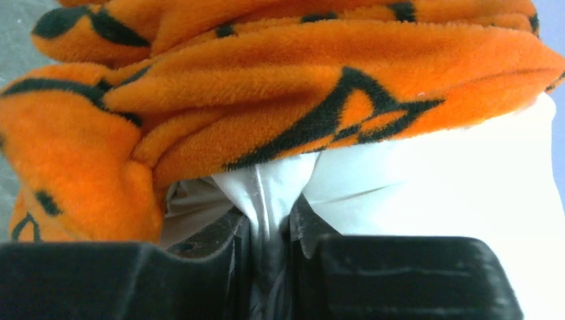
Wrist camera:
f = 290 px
What depth would a depth sensor at the camera report for pixel (499, 83) (mm)? Answer: About 101 mm.
i need the depth for pixel (462, 14)
Use mm. Answer: About 104 mm.
Give me the depth of pixel (126, 165). Use mm. Answer: About 103 mm.
Work out how far pixel (196, 91) is from the camera's viewpoint. Use mm. Answer: About 93 mm.
For this image, determine the depth of pixel (240, 142). Use mm. Answer: About 95 mm.
What's the distance to pixel (458, 191) from the camera position (mm)? Answer: About 174 mm.
